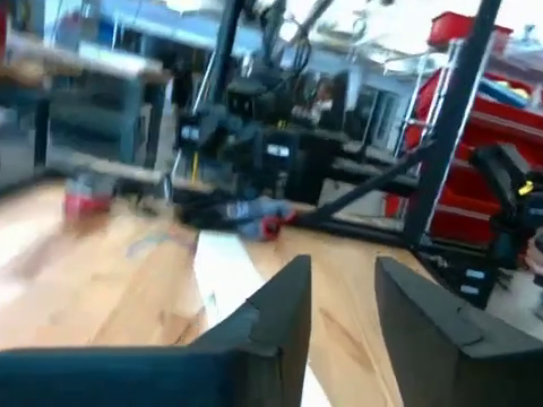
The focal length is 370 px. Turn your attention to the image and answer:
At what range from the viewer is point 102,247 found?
523 mm

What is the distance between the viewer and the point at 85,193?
0.62 metres

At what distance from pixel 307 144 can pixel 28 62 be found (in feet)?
4.54

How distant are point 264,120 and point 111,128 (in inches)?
94.52

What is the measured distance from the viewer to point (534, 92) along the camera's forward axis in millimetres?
2498

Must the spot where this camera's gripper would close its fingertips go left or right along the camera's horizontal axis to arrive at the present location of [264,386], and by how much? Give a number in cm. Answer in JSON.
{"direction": "left", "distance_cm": 2.3}

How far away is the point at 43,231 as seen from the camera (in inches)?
21.10

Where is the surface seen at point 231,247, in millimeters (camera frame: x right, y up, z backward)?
(-62, -70, -595)

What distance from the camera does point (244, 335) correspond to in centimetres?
6.2

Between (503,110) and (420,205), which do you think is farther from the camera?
(503,110)

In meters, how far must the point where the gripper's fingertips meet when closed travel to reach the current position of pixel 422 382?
0.04

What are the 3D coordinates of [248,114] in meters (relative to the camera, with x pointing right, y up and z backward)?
(-0.034, 0.135, -0.567)

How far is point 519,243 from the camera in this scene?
78.9 cm

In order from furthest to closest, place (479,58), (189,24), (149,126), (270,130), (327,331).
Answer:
(189,24) → (149,126) → (479,58) → (270,130) → (327,331)

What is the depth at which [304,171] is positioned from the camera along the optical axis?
47.43 inches

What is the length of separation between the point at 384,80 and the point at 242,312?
4395mm

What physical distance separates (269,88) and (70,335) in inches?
16.85

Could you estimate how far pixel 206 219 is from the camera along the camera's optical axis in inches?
26.30

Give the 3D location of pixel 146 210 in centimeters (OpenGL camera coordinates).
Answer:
(-21.9, -1.3, -67.6)

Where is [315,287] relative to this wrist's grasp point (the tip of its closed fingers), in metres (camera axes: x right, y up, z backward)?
(0.042, -0.103, -0.422)

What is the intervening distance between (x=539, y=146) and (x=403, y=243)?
7.641 feet

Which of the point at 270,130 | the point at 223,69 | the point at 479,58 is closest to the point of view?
the point at 270,130

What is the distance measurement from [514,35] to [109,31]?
11.212 feet

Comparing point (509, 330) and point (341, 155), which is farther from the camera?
point (341, 155)

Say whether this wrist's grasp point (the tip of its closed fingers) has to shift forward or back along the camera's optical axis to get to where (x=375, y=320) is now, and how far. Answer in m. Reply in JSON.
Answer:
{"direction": "forward", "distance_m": 0.371}

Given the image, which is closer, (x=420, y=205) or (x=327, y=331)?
(x=327, y=331)

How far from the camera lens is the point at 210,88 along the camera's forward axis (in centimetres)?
115.1
